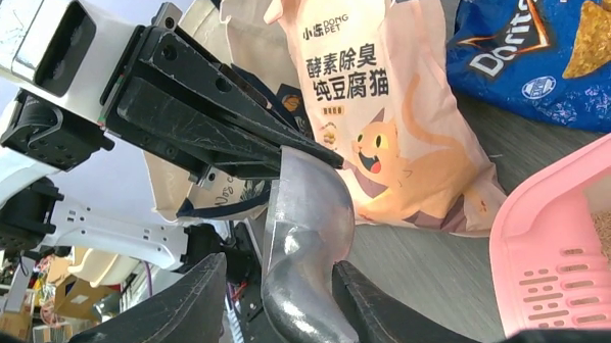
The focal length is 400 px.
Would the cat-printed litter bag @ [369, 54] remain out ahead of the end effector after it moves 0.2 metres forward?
yes
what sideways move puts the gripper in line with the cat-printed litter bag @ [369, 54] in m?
right 0.088 metres
